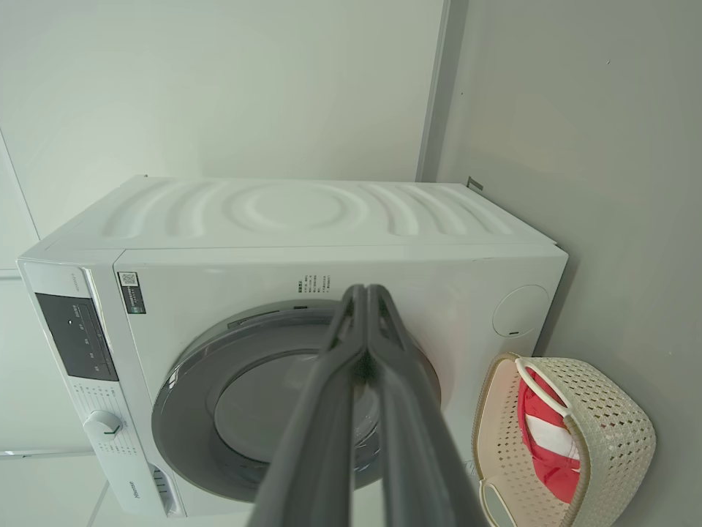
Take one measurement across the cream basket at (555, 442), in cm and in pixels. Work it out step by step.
Actual size ≈ 28.0 cm
Opposite edges: (473, 437), (654, 450)
Apparent size = √((654 − 473)² + (450 − 437)²) = 181 px
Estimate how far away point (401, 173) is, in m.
1.061
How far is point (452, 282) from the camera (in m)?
0.542
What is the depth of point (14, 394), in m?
1.193
